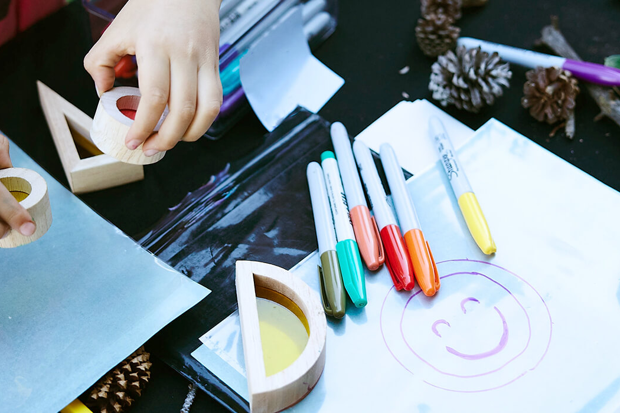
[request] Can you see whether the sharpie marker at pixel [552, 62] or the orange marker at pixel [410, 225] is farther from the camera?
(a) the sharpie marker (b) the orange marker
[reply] (a) the sharpie marker
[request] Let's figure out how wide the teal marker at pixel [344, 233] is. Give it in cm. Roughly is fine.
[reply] 1 centimetre
